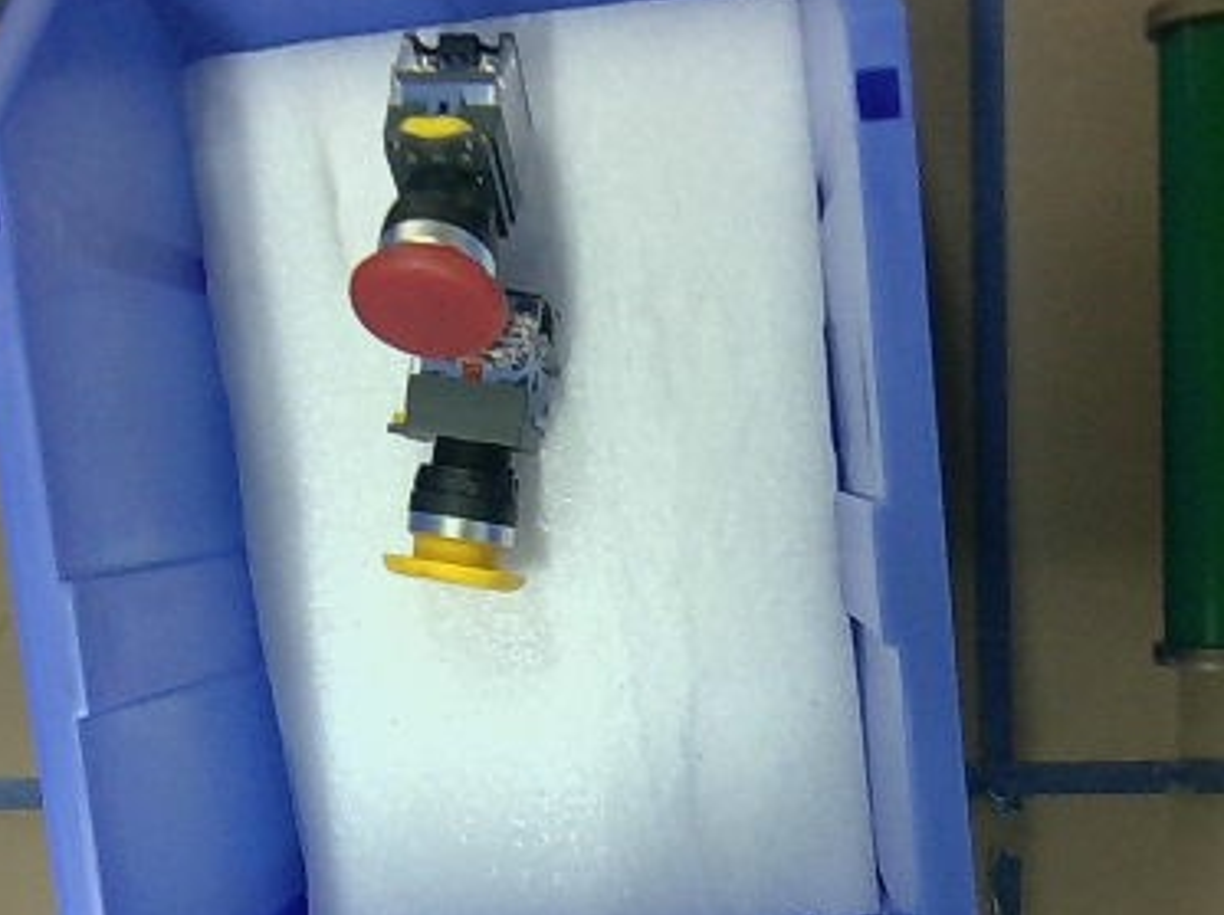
1. Check whether the red button measures more than 3 in from side to side. Write 1 for yes and 0 for no.
0
